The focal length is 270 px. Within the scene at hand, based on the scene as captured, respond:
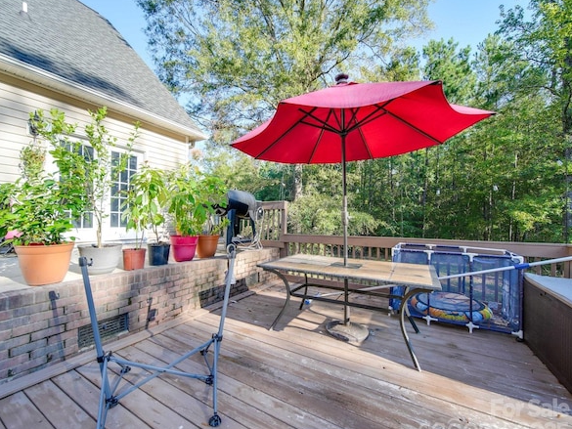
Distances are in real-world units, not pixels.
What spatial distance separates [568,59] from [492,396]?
1140 centimetres

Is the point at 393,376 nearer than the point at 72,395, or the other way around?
the point at 72,395

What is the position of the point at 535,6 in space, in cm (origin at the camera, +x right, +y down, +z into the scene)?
(782, -653, 893)

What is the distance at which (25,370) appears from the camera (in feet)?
5.89

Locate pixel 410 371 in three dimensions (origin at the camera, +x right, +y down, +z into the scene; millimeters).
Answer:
(935, 1194, 2042)

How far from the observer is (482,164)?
11.1 metres

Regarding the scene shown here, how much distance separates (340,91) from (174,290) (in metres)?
2.52

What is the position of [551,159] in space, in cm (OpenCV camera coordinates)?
(862, -176, 911)

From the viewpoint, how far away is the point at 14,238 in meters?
2.01

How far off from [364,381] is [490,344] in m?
1.50

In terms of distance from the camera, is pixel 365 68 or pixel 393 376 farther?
pixel 365 68

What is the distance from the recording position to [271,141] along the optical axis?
2.65m

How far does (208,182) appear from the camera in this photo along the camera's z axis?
3.22m

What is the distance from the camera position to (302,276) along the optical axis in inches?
179

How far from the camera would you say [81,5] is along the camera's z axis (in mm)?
6741

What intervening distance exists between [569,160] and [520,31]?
14.7 feet

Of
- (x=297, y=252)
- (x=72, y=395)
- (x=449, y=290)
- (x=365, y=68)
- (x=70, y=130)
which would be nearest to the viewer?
(x=72, y=395)

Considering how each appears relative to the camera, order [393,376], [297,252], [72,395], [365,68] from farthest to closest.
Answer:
[365,68] → [297,252] → [393,376] → [72,395]

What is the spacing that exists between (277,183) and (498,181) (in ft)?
28.5

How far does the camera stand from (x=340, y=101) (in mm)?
1717

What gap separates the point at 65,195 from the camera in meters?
2.18

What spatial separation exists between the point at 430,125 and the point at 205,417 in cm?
273

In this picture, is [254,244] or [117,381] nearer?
[117,381]
